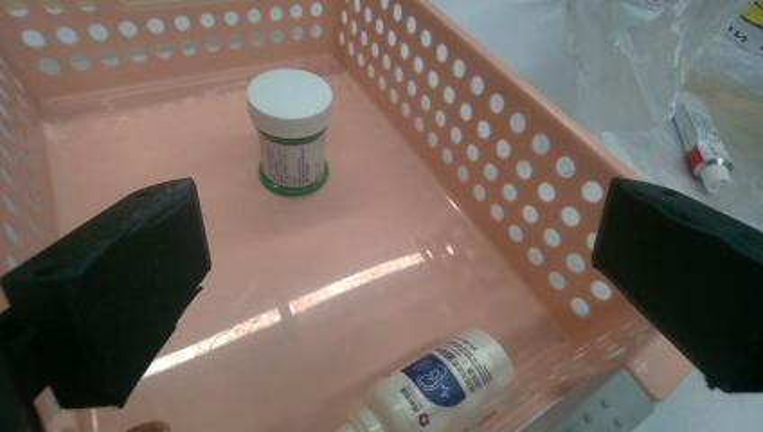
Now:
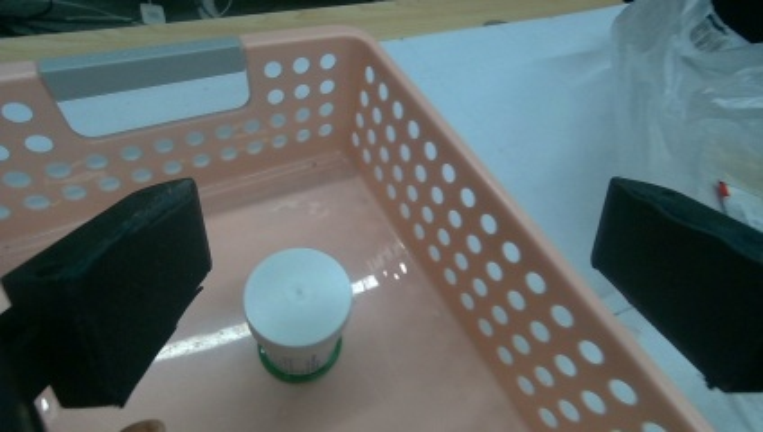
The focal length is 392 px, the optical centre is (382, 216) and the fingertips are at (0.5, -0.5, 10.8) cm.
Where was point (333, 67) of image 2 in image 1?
out of view
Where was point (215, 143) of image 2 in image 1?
[224, 28]
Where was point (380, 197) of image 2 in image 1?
[371, 91]
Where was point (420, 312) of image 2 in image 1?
[396, 159]
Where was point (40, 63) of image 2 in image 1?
out of view
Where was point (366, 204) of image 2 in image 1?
[356, 96]
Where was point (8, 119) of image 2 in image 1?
out of view
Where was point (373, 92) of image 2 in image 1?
out of view
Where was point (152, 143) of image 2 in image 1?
[173, 18]
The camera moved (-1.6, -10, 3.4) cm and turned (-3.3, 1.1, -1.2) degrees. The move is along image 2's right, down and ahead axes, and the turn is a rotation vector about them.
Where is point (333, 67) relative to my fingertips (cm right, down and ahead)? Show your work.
Match in image 1: out of view, so can't triangulate
Depth by eye ≈ 21.1 cm
Right of the camera = (x − centre x) × depth / focal length = (333 − 382) × 21.1 / 392 = -2.6 cm
Down from the camera = (y − centre y) × depth / focal length = (67 − 216) × 21.1 / 392 = -8.0 cm
Offset = (right, down, depth) − fingertips = (-2.6, -8.0, 21.1) − (0.5, -0.5, 10.8) = (-3.1, -7.5, 10.3) cm
Is that point where the fingertips would close? no
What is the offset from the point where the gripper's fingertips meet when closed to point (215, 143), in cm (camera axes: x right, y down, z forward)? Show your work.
Match in image 1: (224, 28)
Lens distortion: small
With the camera's turn undone = (224, 28) rotated by (3.3, -1.1, 1.2) degrees = (215, -6)
Disparity in y = -6 − 143 = -149 px
Pixels from centre = -6 − 216 = -222 px
Depth = (focal length × move down − pixels from centre × move ahead) / disparity = (392 × (-10) − (-222) × 3.4) / (-149) = (-3920 − (-754.8)) / (-149) = -3165.2 / (-149) = 21.2 cm
Right of the camera = (x − centre x) × depth / focal length = (215 − 382) × 21.2 / 392 = -9.0 cm
Down from the camera = (y − centre y) × depth / focal length = (143 − 216) × 21.2 / 392 = -3.9 cm
Offset = (right, down, depth) − fingertips = (-9.0, -3.9, 21.2) − (0.5, -0.5, 10.8) = (-9.5, -3.4, 10.4) cm
Is that point where the fingertips would close? no
